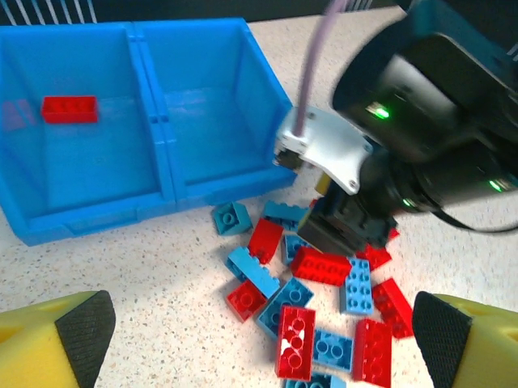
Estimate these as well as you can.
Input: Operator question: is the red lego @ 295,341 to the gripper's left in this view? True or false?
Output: false
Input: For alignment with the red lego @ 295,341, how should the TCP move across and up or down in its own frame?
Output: It's 3.2 centimeters to the right and 19.1 centimeters down.
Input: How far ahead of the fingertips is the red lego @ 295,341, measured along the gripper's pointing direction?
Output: 13.7 centimeters or so.
